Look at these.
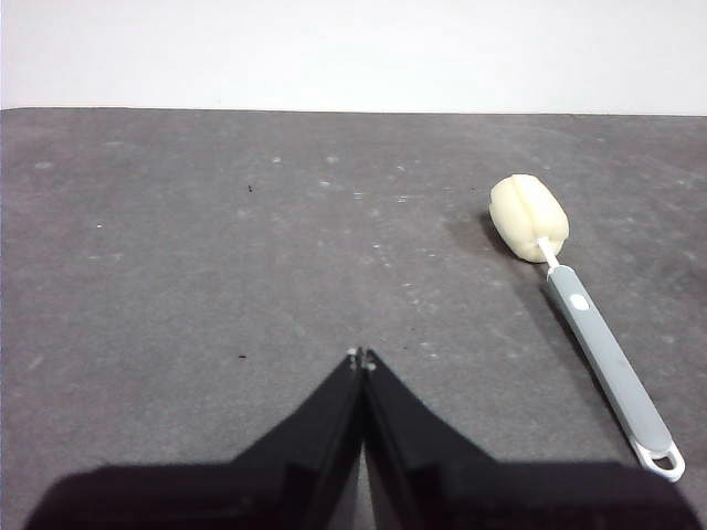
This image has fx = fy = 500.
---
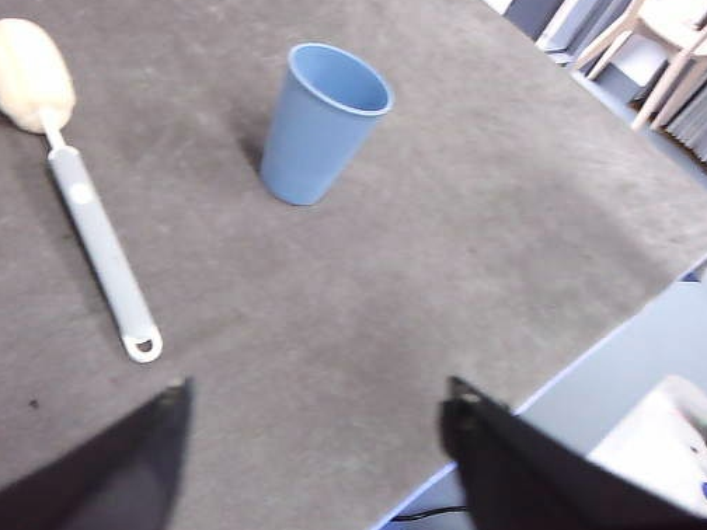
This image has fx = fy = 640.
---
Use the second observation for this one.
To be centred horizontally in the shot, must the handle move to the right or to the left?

Right

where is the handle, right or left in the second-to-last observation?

Right

